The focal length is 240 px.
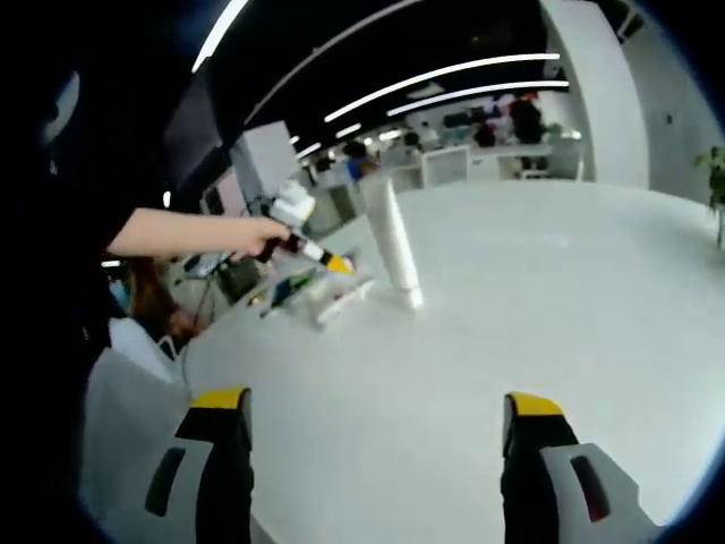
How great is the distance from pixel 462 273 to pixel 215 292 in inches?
74.97

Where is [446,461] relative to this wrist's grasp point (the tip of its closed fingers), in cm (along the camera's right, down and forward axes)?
(4.6, 9.2, 2.5)

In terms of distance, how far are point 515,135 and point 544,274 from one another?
460.0 centimetres

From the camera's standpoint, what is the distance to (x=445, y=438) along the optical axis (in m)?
0.17

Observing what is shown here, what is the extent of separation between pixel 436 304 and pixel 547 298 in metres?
0.16

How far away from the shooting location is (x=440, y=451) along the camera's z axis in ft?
0.54

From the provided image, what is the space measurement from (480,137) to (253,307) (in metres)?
4.94

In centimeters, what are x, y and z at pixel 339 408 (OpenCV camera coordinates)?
(-4.1, 13.6, 23.5)

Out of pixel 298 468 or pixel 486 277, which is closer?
pixel 298 468

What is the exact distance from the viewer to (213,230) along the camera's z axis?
303mm

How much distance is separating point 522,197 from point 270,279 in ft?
2.69

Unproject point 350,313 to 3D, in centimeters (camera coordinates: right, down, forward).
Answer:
(-4.3, 4.9, 38.8)

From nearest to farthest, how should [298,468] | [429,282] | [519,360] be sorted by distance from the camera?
[298,468] < [519,360] < [429,282]

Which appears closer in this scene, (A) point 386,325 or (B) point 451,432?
(B) point 451,432

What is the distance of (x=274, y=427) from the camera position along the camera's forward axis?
0.23 meters

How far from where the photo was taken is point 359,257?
57.8cm

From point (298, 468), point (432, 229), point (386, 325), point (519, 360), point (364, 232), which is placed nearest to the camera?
point (298, 468)

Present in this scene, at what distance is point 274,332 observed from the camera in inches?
16.11

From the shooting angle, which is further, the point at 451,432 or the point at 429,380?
the point at 429,380

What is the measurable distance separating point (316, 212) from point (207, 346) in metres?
3.70

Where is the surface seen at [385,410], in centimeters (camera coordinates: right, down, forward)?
(0.9, 12.8, 21.8)

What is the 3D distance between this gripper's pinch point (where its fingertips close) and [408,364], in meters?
0.14

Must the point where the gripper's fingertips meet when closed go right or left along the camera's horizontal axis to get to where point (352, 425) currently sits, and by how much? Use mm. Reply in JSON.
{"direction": "left", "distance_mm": 36}

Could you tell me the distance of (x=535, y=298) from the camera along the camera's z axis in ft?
0.90

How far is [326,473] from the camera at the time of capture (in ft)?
0.56

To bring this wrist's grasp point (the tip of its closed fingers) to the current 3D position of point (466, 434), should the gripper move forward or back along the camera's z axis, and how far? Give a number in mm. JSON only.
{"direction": "forward", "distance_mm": 41}

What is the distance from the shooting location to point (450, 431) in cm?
17.7
